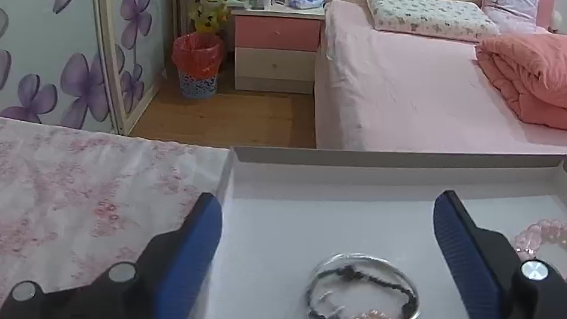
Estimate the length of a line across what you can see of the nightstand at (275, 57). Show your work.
True size ≈ 45.7 cm
Endpoints: (274, 91), (278, 4)
Size in the image = √((278 − 274)² + (91 − 4)²) = 87 px
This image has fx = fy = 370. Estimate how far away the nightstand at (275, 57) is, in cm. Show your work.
Distance from the camera = focal length × true size / size in the image = 370 × 45.7 / 87 = 194.4 cm
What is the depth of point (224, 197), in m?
0.249
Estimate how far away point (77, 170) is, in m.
0.270
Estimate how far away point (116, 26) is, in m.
1.317
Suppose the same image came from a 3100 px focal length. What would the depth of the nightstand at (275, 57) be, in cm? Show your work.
Distance from the camera = focal length × true size / size in the image = 3100 × 45.7 / 87 = 1628.4 cm
